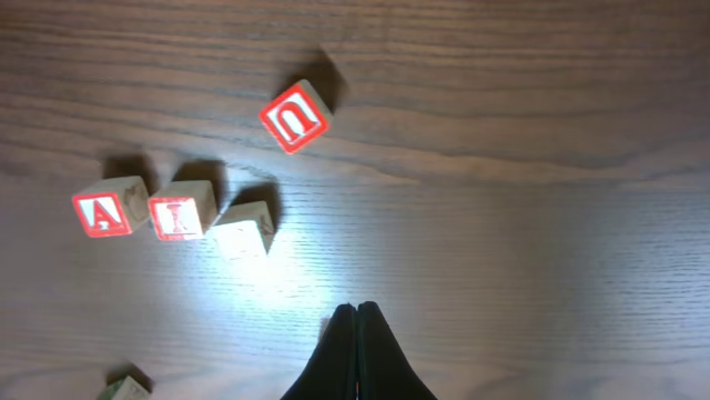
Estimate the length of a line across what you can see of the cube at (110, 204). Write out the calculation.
Physical span ~ 3.9 cm
Edge pixels: (107, 178), (115, 236)
Apparent span = sqrt((115 - 107)**2 + (236 - 178)**2) = 59 px
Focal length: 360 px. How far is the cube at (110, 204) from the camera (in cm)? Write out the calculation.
Depth = focal length * physical span / apparent span = 360 * 3.9 / 59 = 23.8 cm
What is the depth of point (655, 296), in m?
0.284
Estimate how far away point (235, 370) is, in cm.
32.1
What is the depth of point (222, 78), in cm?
22.3
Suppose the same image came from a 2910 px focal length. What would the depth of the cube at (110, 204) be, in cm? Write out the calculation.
Depth = focal length * physical span / apparent span = 2910 * 3.9 / 59 = 192.4 cm
